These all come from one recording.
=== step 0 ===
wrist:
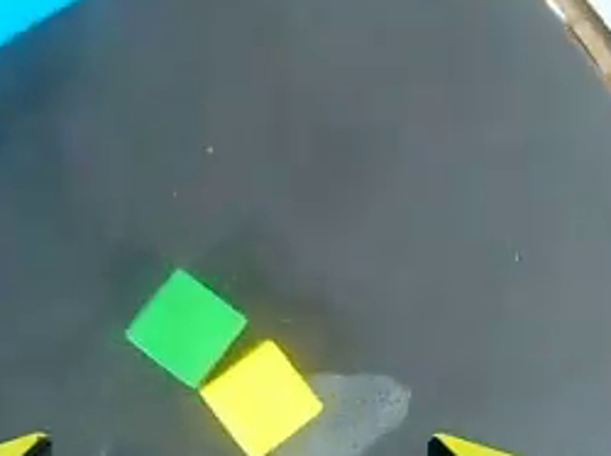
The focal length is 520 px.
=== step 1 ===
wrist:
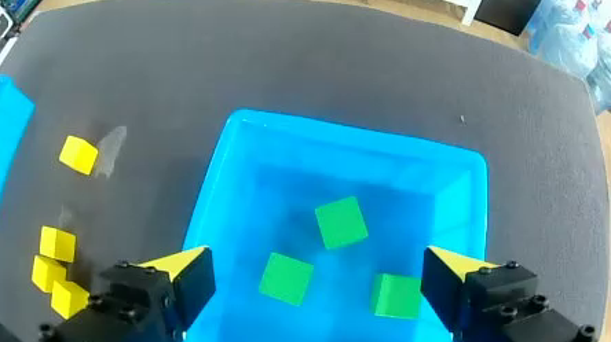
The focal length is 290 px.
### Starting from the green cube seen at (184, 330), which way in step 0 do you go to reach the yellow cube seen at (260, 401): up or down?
down

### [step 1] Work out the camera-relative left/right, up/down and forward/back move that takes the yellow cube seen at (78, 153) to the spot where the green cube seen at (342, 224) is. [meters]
0.265 right, then 0.046 down, then 0.031 back

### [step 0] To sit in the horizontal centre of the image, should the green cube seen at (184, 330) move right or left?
right

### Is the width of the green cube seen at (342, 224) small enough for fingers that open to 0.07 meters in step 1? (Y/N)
Y.

